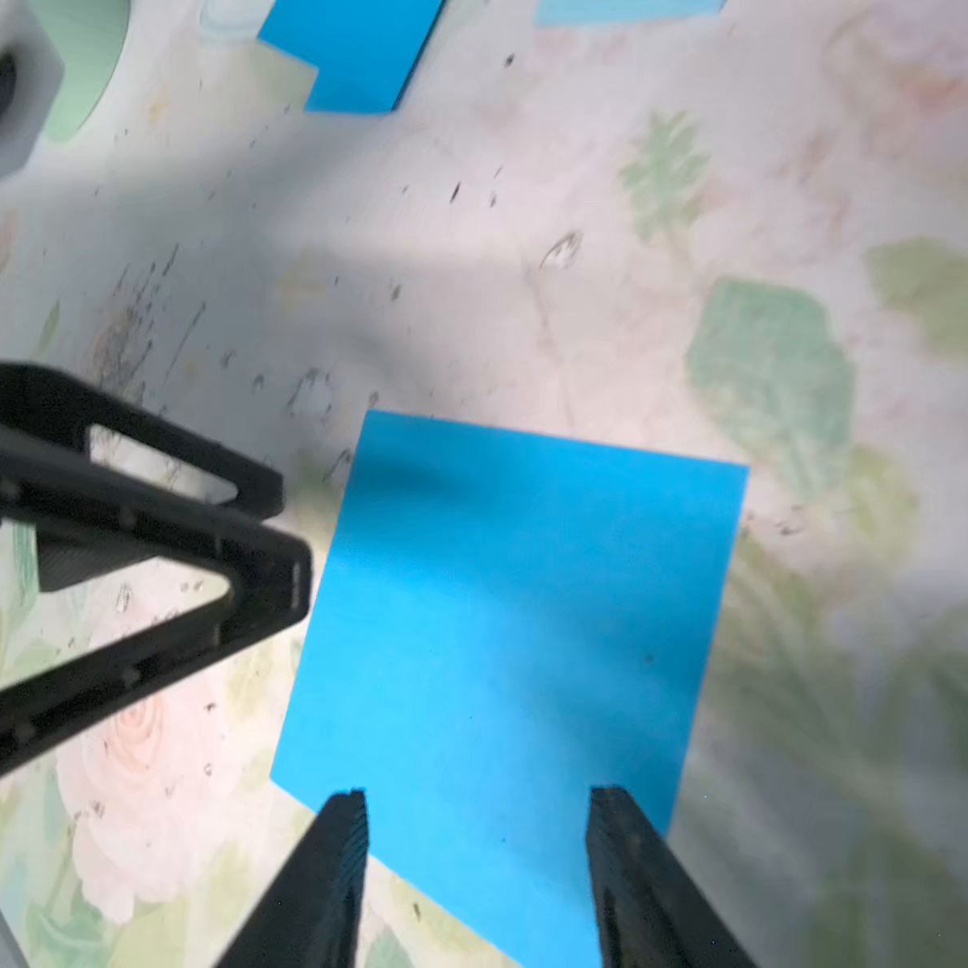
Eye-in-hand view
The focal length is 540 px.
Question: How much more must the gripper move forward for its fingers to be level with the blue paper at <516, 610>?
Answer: 2.2 in or so.

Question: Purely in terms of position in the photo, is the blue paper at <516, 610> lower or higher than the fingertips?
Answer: The blue paper at <516, 610> is higher in the photo.

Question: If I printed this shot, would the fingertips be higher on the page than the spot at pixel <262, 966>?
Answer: Yes.

